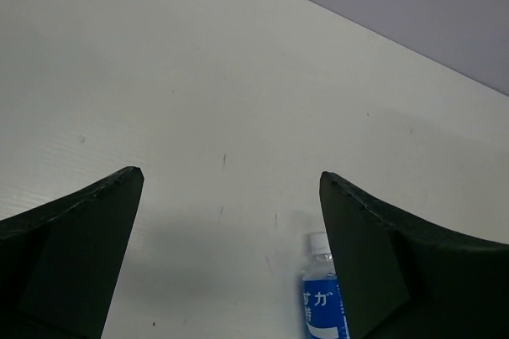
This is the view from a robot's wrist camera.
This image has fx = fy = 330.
To reach the bottle, the hand has to go right.
